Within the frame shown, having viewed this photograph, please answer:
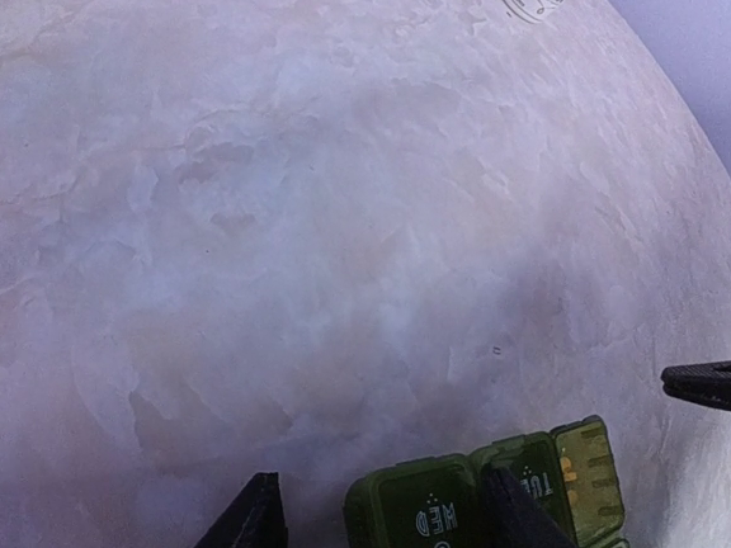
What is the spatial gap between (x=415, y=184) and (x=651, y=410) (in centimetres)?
14.9

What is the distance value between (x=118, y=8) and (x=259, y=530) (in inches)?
6.50

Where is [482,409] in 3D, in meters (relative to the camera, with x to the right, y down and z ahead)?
(0.036, 0.042, 0.132)

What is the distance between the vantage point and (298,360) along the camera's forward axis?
11.3 cm

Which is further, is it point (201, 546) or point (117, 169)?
point (117, 169)

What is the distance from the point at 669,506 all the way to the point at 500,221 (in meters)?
0.161

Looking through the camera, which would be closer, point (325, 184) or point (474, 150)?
point (325, 184)

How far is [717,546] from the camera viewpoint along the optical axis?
17.0 cm

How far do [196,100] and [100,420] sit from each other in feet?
0.312

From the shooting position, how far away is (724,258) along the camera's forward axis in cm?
27.7

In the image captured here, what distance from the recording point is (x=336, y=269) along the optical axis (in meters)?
0.127

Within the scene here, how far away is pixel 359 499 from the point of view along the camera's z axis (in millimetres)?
87

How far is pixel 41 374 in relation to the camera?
0.274 ft

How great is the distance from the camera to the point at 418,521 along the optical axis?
8.6 cm

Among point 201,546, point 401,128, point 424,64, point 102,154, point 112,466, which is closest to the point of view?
point 201,546

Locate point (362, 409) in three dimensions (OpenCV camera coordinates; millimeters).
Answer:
(-1, 36, 116)

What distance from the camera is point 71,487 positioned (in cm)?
7.8

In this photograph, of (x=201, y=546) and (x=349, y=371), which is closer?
(x=201, y=546)

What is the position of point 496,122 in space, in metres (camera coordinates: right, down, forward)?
(0.058, -0.067, 0.185)

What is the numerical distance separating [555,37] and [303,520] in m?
0.308

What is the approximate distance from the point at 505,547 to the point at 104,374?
0.095 metres

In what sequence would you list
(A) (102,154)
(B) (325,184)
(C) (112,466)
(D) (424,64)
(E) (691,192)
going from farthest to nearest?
(E) (691,192), (D) (424,64), (B) (325,184), (A) (102,154), (C) (112,466)

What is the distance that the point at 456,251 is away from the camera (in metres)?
0.149
